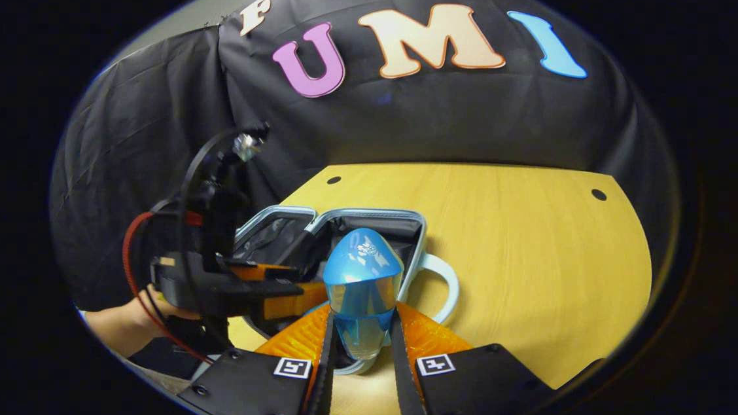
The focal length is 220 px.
**Question:** If you stretched a string from the blue bottle at column 362, row 285 straight to the spot at pixel column 439, row 92, how long would it be? Roughly is fine.
**Answer:** About 0.63 m.

**Question:** How far does the spot at pixel column 487, row 285 lie from the point of view of this shot? Roughly is fine.
**Answer:** About 0.29 m.

**Question:** How far away from the viewer does the spot at pixel column 457, row 344 sit? Roughly is fine.
**Answer:** About 0.08 m.

**Question:** Find the difference in distance from the camera, the spot at pixel column 410, row 199 versus the blue bottle at column 362, row 285. Roughly is fine.
**Answer:** About 0.46 m.

**Question:** I need to know: is the spot at pixel column 439, row 92 over 0.3 m from the camera? Reply YES or NO.
**Answer:** YES.

